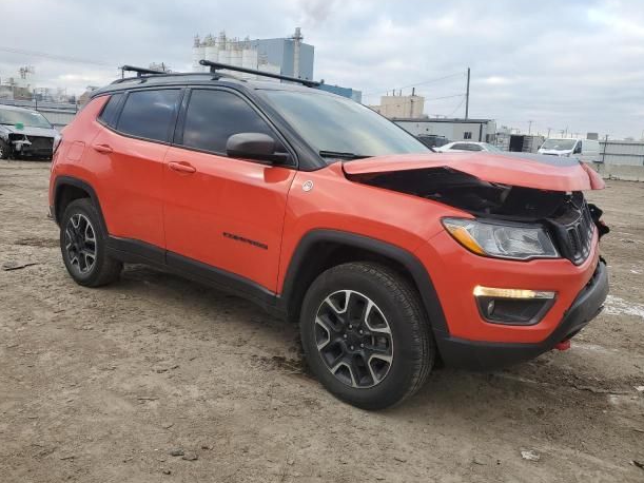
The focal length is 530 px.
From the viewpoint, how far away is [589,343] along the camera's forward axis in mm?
4064

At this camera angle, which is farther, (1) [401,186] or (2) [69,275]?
(2) [69,275]

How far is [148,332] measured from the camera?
3.77m

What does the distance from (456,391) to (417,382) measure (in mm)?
657

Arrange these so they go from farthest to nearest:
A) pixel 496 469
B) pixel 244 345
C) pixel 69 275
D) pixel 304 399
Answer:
pixel 69 275
pixel 244 345
pixel 304 399
pixel 496 469

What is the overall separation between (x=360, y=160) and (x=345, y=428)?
141 centimetres

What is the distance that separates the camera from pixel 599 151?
110 ft

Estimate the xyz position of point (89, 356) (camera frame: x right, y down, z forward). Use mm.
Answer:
(-1465, 726, 3339)

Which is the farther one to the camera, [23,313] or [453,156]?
[23,313]

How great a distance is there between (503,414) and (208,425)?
5.32 feet

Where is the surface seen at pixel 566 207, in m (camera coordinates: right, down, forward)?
(1.34, -0.19, 2.92)

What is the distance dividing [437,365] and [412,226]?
35.1 inches

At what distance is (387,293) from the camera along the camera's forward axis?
2.65 metres

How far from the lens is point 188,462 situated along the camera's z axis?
7.84ft

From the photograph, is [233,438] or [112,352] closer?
[233,438]

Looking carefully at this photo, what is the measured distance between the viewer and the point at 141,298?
446 centimetres

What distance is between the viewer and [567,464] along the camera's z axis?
2563 millimetres

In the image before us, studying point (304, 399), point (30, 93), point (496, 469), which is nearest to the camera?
point (496, 469)

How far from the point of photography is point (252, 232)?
321 cm

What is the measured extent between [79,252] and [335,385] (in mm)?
2814

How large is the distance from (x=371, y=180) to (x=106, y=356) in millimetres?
2007

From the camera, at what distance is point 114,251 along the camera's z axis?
167 inches

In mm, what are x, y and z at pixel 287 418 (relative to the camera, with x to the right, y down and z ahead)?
(-182, 921, 2780)
